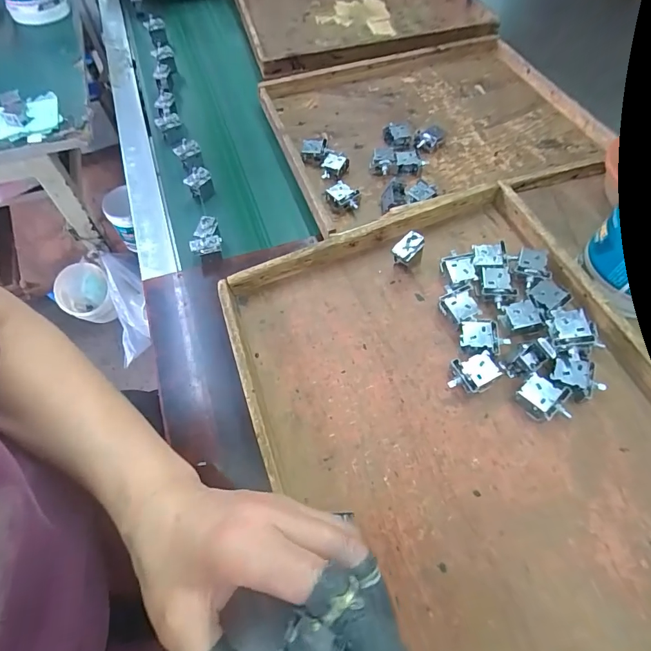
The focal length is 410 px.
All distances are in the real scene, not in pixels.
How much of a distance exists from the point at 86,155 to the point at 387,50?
980mm

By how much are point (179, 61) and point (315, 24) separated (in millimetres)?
284

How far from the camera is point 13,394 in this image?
0.261m

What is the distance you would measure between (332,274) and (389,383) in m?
0.167

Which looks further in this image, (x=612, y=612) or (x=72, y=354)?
(x=612, y=612)

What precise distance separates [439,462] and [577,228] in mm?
366

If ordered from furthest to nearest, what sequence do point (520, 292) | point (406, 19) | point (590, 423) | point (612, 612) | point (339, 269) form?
point (406, 19) → point (339, 269) → point (520, 292) → point (590, 423) → point (612, 612)

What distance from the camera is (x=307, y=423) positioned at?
444mm

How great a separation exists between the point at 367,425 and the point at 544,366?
0.190 metres

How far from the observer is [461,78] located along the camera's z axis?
727 mm

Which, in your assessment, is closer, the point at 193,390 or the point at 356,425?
the point at 356,425

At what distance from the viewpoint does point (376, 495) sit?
0.402 m

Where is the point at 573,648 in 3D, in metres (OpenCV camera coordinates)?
(0.199, 0.259, 0.328)

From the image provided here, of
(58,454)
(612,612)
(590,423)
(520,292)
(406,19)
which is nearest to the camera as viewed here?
(58,454)

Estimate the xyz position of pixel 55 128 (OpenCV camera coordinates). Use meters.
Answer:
(-0.455, -0.332, 0.688)

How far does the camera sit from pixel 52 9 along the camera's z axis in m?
0.835

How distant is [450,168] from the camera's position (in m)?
0.630

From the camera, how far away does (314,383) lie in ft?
1.526

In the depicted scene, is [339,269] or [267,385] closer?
[267,385]

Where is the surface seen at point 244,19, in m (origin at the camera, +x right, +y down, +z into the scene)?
(-0.162, -0.613, 0.817)

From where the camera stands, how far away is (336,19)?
32.98 inches

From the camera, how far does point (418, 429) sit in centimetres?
42.4

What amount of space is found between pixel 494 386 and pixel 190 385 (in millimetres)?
344
